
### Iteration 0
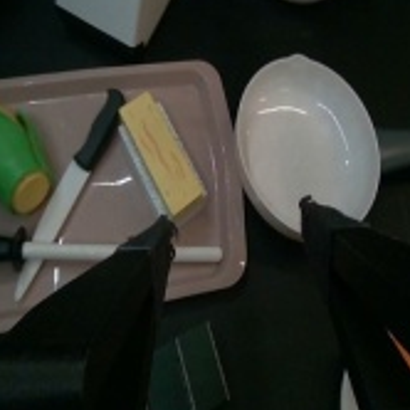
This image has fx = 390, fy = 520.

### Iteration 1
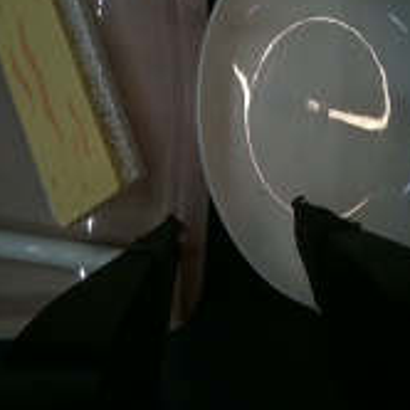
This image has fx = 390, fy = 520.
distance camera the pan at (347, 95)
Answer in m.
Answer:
roughly 0.176 m
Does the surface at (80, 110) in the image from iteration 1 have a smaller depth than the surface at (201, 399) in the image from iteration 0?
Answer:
yep
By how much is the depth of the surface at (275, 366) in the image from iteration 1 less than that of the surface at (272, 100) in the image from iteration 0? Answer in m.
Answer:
0.152 m
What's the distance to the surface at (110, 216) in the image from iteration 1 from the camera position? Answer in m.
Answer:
roughly 0.189 m
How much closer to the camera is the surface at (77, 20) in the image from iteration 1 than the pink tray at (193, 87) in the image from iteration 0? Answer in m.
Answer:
0.189 m
